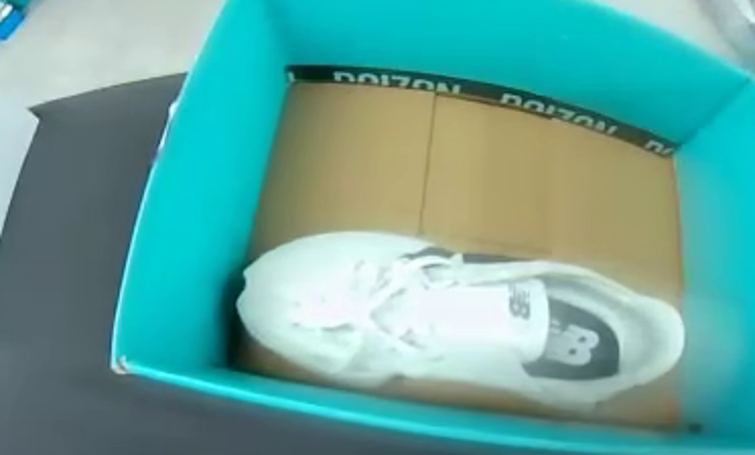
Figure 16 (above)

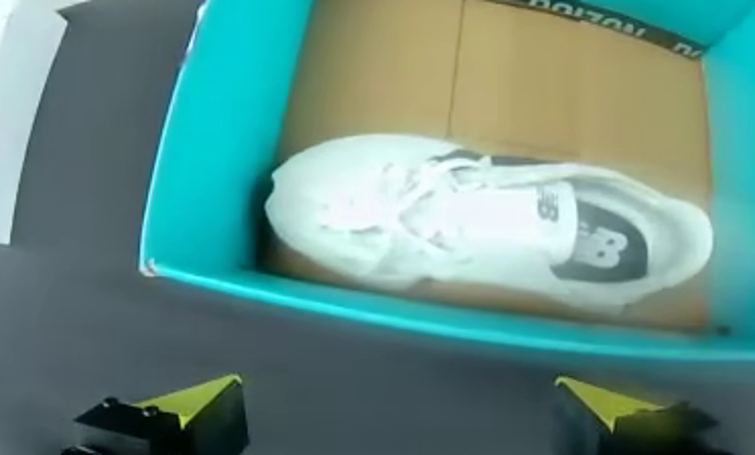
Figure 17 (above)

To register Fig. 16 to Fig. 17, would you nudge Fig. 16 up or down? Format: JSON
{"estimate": "up"}

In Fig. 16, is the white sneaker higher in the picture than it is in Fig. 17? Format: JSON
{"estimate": "no"}

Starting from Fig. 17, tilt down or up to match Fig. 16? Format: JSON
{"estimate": "up"}

